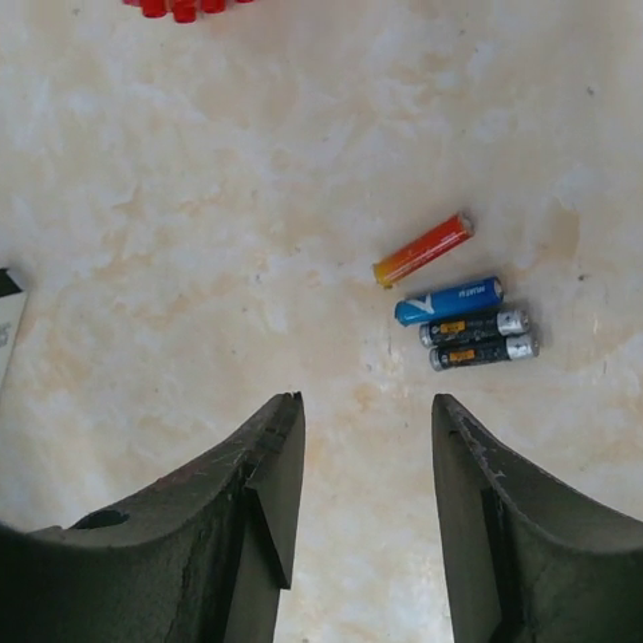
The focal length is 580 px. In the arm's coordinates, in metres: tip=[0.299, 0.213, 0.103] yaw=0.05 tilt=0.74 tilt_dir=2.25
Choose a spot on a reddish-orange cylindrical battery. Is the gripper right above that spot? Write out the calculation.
Reddish-orange cylindrical battery: pixel (452, 231)
Where the gripper would land: (471, 324)
Offset right in the image ≈ -0.008 m
Offset up in the image ≈ 0.035 m
Image right, in the arm's axes = (cos(yaw), sin(yaw)) = (cos(0.05), sin(0.05)) = (0.999, 0.050)
Image up, in the arm's axes = (-sin(yaw), cos(yaw)) = (-0.050, 0.999)
Move = offset right · image right + offset up · image up = -0.008 · (0.999, 0.050) + 0.035 · (-0.050, 0.999) = (-0.010, 0.035) m
New position = tip + move = (0.299, 0.213) + (-0.010, 0.035) = (0.289, 0.248) m
Length of the move = √((-0.010)² + 0.035²) = 0.036 m
Lined up (within 0.02 m)? 0.036 ≥ 0.02, so no
